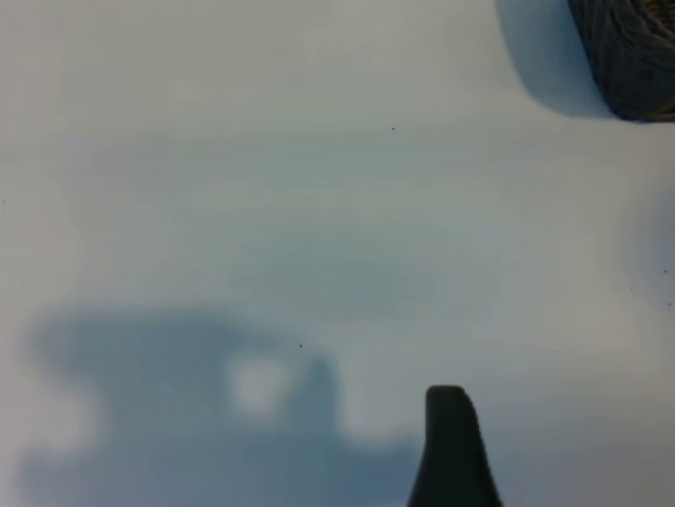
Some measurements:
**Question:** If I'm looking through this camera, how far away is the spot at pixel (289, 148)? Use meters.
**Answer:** 0.364

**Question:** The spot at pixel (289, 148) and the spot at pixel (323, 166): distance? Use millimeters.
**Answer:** 27

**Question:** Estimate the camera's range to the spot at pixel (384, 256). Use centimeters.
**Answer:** 32.2

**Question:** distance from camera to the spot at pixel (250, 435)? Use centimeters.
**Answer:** 26.8

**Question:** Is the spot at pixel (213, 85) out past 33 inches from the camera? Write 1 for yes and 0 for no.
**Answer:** 0

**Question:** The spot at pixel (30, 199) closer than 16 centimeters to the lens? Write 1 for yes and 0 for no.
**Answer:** 0

